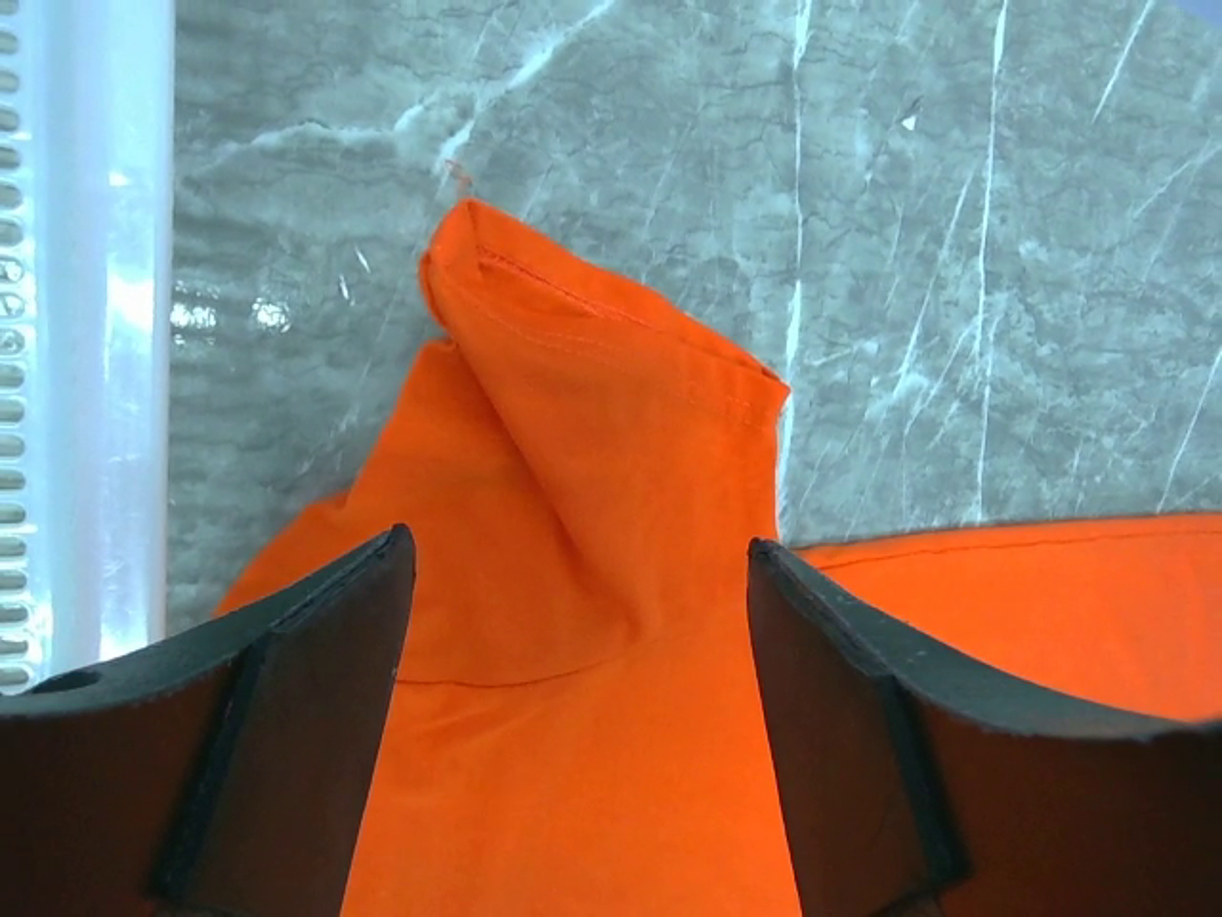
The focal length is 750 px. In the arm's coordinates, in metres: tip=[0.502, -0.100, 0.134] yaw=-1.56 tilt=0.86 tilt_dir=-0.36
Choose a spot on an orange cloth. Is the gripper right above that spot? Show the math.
Orange cloth: pixel (575, 457)
Where the gripper would land: (464, 486)
Offset right in the image ≈ 0.037 m
Offset up in the image ≈ 0.010 m
Image right, in the arm's axes = (cos(yaw), sin(yaw)) = (cos(-1.56), sin(-1.56)) = (0.011, -1.000)
Image up, in the arm's axes = (-sin(yaw), cos(yaw)) = (1.000, 0.011)
Move = offset right × image right + offset up × image up = 0.037 × (0.011, -1.000) + 0.010 × (1.000, 0.011) = (0.010, -0.037) m
New position = tip + move = (0.502, -0.100) + (0.010, -0.037) = (0.512, -0.137) m
Length of the move = √(0.010² + (-0.037)²) = 0.038 m
Lined up (within 0.02 m)? 0.038 ≥ 0.02, so no
